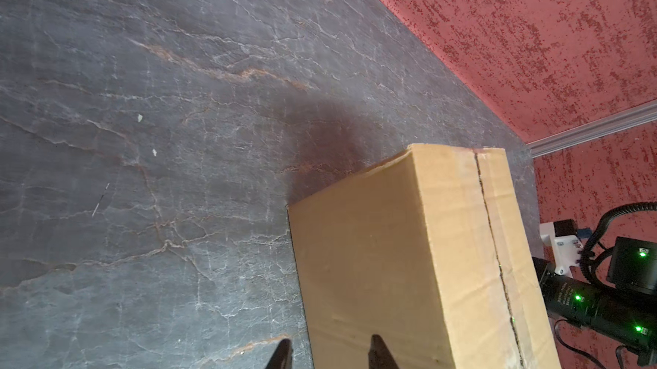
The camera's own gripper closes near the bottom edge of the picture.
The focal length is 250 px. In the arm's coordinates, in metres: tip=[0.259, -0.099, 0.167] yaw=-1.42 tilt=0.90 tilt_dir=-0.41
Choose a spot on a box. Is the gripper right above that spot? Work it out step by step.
Box: pixel (402, 274)
Spot straight below the gripper: (227, 310)
Offset right in the image ≈ 0.066 m
Offset up in the image ≈ 0.026 m
Image right, in the arm's axes = (cos(yaw), sin(yaw)) = (cos(-1.42), sin(-1.42)) = (0.150, -0.989)
Image up, in the arm's axes = (-sin(yaw), cos(yaw)) = (0.989, 0.150)
Move = offset right · image right + offset up · image up = 0.066 · (0.150, -0.989) + 0.026 · (0.989, 0.150) = (0.036, -0.061) m
Goal = tip + move = (0.259, -0.099) + (0.036, -0.061) = (0.295, -0.160) m
Distance to move = √(0.036² + (-0.061)²) = 0.071 m
Lined up (within 0.02 m)? 0.071 ≥ 0.02, so no
